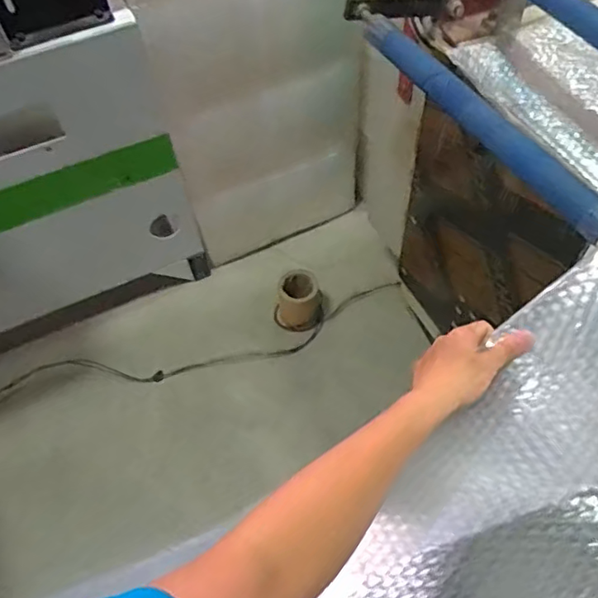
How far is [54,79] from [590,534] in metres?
1.06

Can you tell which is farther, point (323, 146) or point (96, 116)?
point (323, 146)

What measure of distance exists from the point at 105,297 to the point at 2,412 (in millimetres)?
365

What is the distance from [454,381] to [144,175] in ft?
3.19

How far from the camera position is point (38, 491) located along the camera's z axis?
4.185ft

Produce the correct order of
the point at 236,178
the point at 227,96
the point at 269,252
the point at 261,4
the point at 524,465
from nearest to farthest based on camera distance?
the point at 524,465 → the point at 261,4 → the point at 227,96 → the point at 236,178 → the point at 269,252

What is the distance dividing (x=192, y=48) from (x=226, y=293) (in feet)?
2.26

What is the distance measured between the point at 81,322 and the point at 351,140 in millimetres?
851

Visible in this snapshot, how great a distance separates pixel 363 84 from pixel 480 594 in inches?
45.31

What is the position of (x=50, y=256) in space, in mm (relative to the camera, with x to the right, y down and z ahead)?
(-565, -97, 1293)

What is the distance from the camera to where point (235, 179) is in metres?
1.40

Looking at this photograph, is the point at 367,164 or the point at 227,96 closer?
the point at 227,96

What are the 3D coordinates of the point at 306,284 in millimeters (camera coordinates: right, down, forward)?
(17, -36, 1403)

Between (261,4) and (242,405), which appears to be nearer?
(261,4)

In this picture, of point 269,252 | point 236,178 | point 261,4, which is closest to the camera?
point 261,4

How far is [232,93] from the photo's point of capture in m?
1.22

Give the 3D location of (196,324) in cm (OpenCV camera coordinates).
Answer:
(-28.0, 6.8, 154.5)

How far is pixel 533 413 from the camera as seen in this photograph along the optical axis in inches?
19.99

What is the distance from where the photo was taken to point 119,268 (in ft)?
4.69

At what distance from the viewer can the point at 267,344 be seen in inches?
57.39

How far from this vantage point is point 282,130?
53.32 inches

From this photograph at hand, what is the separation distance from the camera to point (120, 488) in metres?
1.32

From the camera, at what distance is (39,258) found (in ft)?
4.18
